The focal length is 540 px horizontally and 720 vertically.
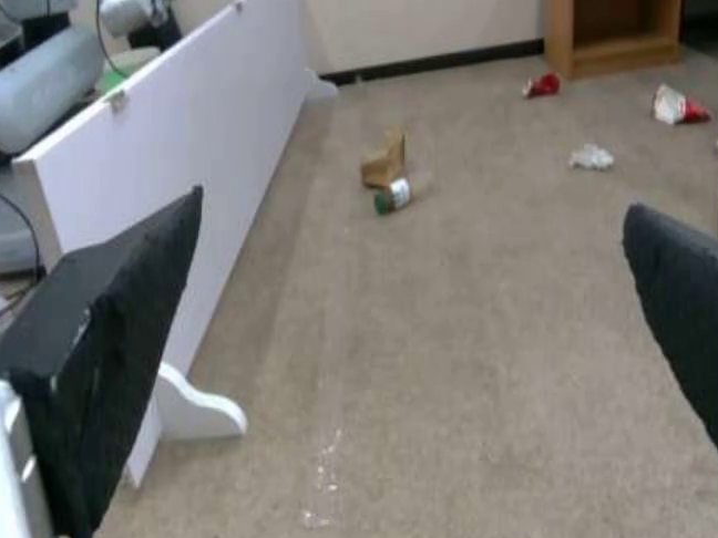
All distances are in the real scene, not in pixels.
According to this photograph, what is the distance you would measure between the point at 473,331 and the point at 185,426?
0.517 metres

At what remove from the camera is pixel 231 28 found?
1362mm

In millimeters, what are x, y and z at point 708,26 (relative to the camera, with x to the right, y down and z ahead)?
(1487, -773, 2191)

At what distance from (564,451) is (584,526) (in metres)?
0.101

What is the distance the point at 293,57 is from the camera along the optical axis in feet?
6.684

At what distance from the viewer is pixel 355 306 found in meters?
1.119

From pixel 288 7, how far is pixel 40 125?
1.002 m

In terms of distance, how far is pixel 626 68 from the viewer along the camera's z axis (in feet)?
6.340

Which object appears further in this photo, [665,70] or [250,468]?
[665,70]

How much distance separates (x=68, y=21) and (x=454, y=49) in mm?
1464

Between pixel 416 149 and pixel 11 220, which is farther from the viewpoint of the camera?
pixel 416 149

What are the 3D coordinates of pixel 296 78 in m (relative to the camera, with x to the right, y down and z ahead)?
(-0.239, -0.559, 2.075)

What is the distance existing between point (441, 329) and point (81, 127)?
2.129ft

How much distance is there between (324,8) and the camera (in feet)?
7.312

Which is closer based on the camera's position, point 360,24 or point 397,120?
point 397,120

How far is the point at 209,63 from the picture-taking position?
1210 mm

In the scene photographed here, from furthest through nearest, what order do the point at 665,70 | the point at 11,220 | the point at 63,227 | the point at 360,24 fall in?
the point at 360,24, the point at 665,70, the point at 11,220, the point at 63,227

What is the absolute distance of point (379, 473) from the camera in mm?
801

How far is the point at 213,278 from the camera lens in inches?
45.42

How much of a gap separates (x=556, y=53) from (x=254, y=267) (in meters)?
1.403

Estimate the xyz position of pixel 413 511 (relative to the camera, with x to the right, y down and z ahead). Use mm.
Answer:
(76, 245, 745)

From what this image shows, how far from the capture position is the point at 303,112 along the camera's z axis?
2.142m

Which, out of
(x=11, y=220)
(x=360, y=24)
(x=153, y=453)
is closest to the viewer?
(x=153, y=453)
